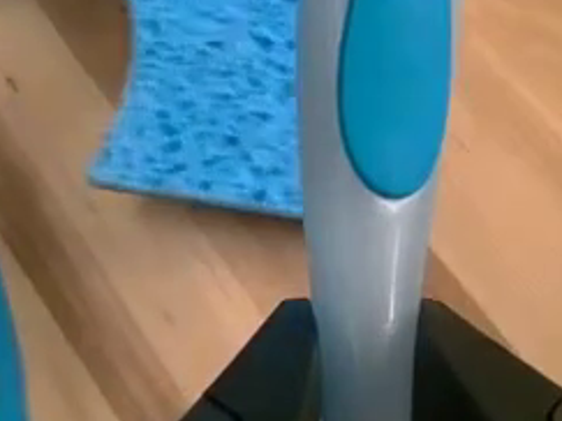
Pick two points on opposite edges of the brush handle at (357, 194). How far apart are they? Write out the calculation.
True size ~ 1.6 cm
Edges: (306, 191), (431, 199)
Size in the image = sqrt((431 - 306)**2 + (199 - 191)**2) = 125 px
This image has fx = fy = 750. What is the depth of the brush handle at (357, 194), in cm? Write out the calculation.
Depth = focal length * true size / size in the image = 750 * 1.6 / 125 = 9.6 cm
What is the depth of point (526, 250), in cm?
18.6
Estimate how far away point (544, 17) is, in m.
0.199
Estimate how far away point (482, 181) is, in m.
0.191
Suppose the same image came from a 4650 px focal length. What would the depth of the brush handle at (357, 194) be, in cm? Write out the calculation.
Depth = focal length * true size / size in the image = 4650 * 1.6 / 125 = 59.5 cm
